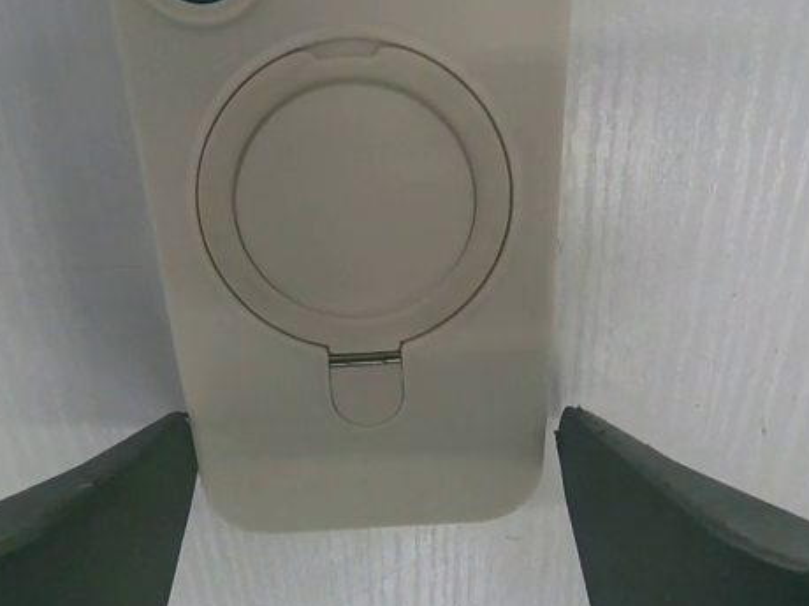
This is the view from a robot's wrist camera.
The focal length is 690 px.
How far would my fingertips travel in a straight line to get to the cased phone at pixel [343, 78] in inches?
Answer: 2.9
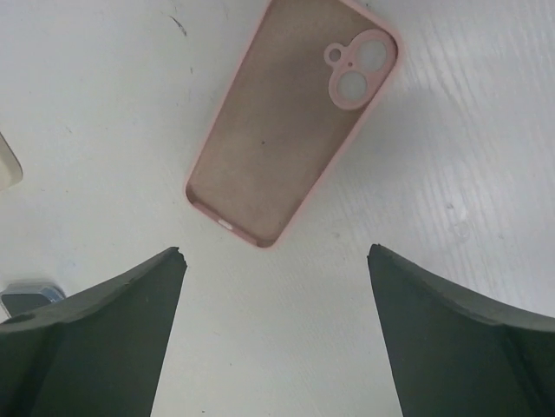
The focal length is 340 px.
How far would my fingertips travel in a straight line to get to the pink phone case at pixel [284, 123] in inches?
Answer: 3.4
